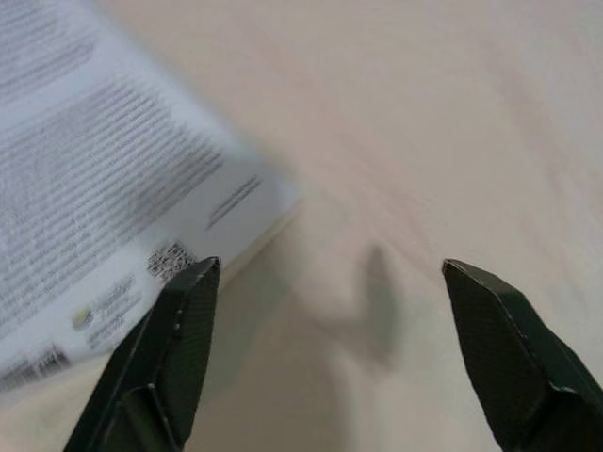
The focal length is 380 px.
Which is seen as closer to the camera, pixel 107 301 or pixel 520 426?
pixel 520 426

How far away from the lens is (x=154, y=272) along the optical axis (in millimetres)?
121

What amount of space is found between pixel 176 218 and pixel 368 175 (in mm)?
77

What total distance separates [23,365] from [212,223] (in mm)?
65

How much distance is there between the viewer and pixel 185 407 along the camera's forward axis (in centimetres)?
7.5

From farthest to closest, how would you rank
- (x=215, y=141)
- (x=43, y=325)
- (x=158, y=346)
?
(x=215, y=141)
(x=43, y=325)
(x=158, y=346)

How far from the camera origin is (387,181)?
157 millimetres

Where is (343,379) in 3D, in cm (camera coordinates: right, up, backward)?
(1.4, -5.2, -12.4)

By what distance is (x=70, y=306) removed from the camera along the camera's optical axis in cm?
11.1

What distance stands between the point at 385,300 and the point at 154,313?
0.087m

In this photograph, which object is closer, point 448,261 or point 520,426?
point 520,426

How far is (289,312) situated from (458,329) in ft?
0.175

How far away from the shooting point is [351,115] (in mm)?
168

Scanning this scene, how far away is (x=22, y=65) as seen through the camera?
147mm

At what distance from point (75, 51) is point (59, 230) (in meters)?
0.081

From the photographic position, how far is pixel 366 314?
13.5cm

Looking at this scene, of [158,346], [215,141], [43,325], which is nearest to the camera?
[158,346]

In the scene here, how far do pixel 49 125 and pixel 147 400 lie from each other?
117 millimetres

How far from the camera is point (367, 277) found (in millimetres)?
141

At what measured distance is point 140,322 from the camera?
0.074m

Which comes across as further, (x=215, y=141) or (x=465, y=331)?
(x=215, y=141)

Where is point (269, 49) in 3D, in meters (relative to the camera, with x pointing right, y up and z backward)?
(-0.014, 0.077, -0.173)

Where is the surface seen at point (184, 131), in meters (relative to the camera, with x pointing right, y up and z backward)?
(-0.045, 0.034, -0.148)
